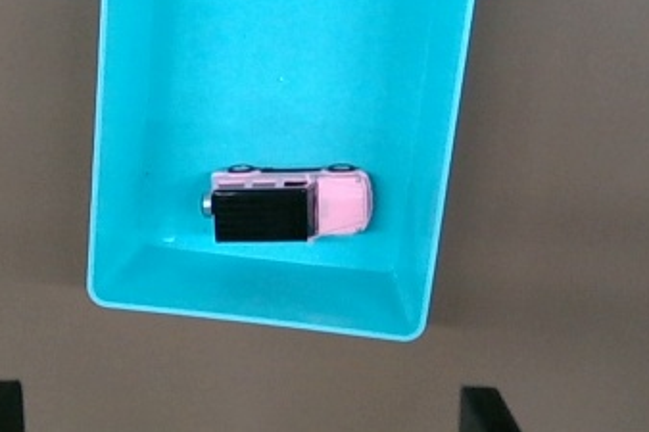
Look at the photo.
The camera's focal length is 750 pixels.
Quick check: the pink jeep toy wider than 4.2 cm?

Yes

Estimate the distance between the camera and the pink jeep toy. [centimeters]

55.9

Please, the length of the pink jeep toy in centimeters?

13.0

